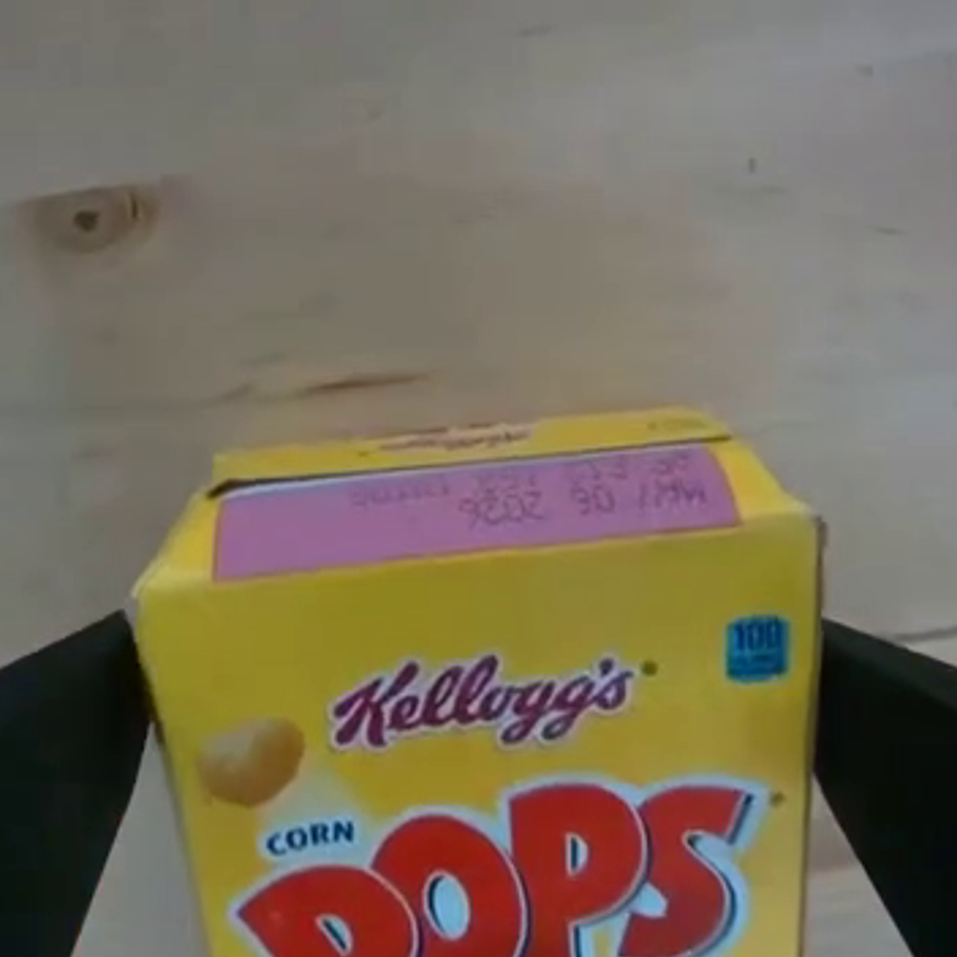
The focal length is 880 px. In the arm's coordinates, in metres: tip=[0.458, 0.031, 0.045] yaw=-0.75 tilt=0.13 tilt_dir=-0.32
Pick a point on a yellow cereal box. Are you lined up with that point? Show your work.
Yellow cereal box: at (479, 637)
Spot straight below the gripper: (475, 651)
Error right in the picture ~ -0.003 m
Error up in the picture ~ 0.009 m
Picture right, in the arm's axes = (cos(yaw), sin(yaw)) = (cos(-0.75), sin(-0.75)) = (0.732, -0.682)
Picture up, in the arm's axes = (-sin(yaw), cos(yaw)) = (0.682, 0.732)
Move = error right * picture right + error up * picture up = -0.003 * (0.732, -0.682) + 0.009 * (0.682, 0.732) = (0.004, 0.009) m
Target = tip + move = (0.458, 0.031) + (0.004, 0.009) = (0.462, 0.040) m
Distance to move = sqrt(0.004**2 + 0.009**2) = 0.010 m
Lined up (within 0.02 m)? 0.010 < 0.02, so yes
